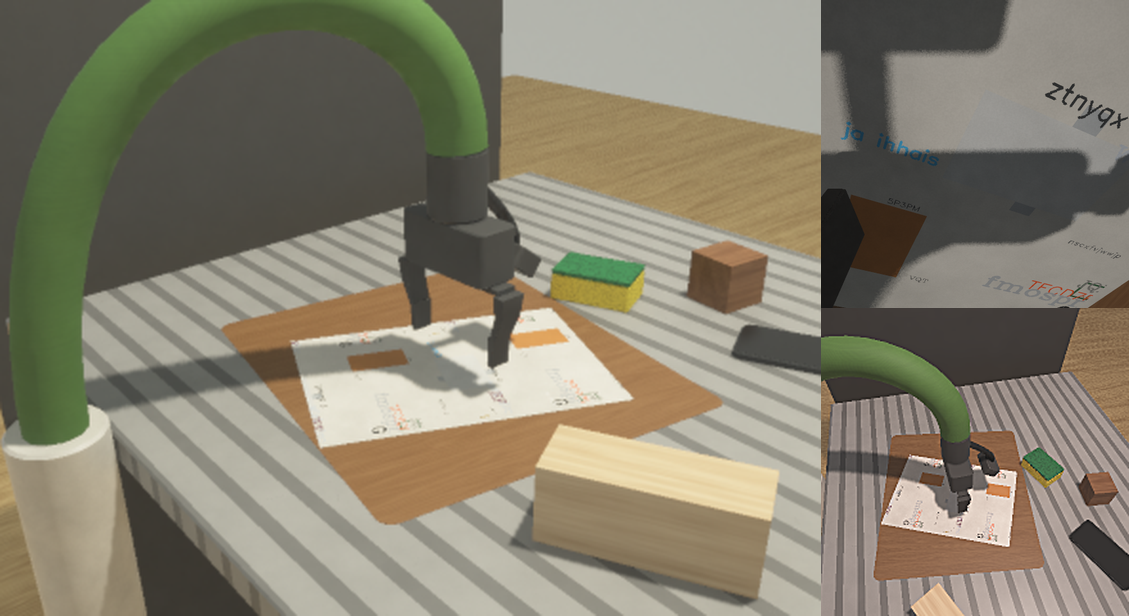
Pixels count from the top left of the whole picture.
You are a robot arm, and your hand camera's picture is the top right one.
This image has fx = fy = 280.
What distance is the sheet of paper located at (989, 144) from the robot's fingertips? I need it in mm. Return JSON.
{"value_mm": 29}
